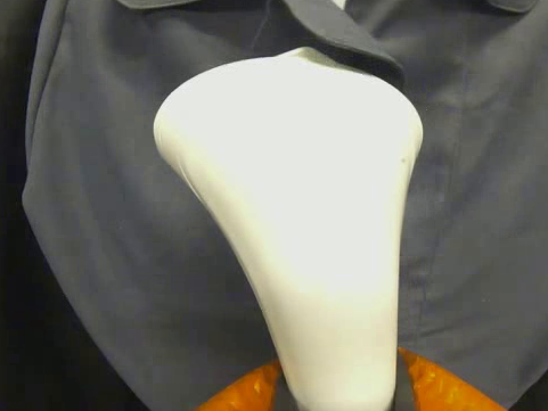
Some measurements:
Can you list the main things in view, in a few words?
smooth white object, dark grey cloth, orange gripper fingers
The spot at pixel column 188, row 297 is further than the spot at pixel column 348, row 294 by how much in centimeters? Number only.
15.2
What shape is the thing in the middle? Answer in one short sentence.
It is broad with rounded corners at the top and narrows towards the bottom.
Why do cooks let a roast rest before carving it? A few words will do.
to keep the juices in
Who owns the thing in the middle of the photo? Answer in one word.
Unknown
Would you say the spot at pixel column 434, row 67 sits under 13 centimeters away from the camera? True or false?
False.
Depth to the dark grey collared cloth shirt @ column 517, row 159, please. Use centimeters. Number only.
20.0
